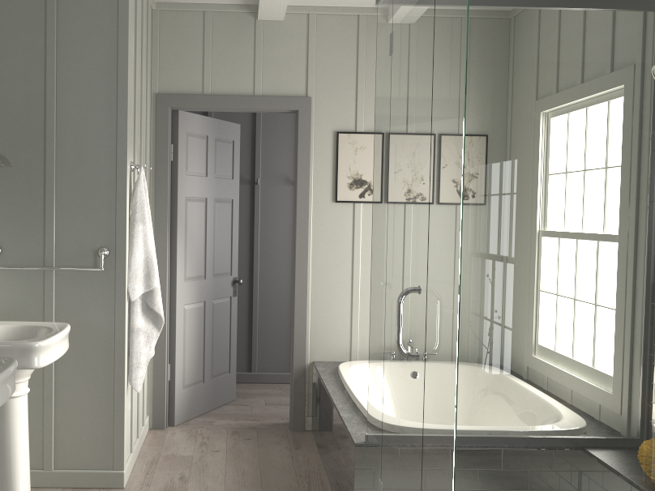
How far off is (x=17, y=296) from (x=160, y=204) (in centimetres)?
127

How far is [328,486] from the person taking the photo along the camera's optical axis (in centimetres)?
381

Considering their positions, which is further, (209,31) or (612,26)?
(209,31)

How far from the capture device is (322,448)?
4.20 meters

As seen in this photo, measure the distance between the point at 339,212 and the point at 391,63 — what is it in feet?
6.80

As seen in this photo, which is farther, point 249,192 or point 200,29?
point 249,192

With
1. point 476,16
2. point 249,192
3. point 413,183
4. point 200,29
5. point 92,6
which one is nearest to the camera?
point 476,16

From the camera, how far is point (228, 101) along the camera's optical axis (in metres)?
4.59

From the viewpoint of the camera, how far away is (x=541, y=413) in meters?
1.92

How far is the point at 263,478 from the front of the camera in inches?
152

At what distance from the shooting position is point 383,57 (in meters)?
2.89

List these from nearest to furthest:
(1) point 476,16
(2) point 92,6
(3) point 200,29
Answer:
(1) point 476,16
(2) point 92,6
(3) point 200,29

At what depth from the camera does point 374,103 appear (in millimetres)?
4732

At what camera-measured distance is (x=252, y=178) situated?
595cm

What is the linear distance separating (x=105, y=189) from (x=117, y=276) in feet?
1.48

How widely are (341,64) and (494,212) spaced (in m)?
3.04

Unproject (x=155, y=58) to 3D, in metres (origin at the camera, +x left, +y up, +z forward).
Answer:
(1.11, 1.21, 4.53)

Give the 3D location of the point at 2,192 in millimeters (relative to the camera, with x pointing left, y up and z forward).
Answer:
(1646, 269, 3482)

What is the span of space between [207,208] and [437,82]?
3.10m

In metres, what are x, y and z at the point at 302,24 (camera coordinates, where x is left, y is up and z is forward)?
(0.16, 1.43, 4.65)

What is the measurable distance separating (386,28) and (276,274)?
3423 mm

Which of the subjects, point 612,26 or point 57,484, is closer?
point 612,26

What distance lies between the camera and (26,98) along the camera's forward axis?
3.48 m
